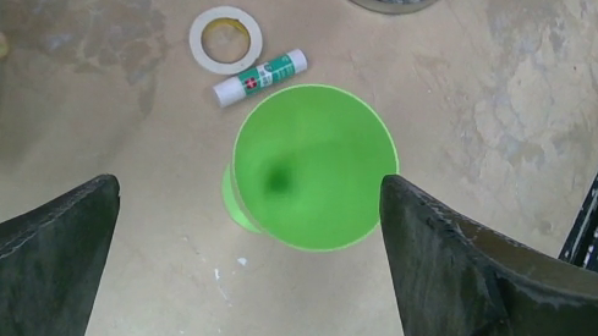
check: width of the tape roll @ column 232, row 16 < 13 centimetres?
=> yes
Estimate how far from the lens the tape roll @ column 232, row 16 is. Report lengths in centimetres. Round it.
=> 41 centimetres
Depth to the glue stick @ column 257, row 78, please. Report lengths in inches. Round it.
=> 15 inches
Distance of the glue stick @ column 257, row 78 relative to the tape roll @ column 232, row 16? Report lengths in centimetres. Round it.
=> 6 centimetres
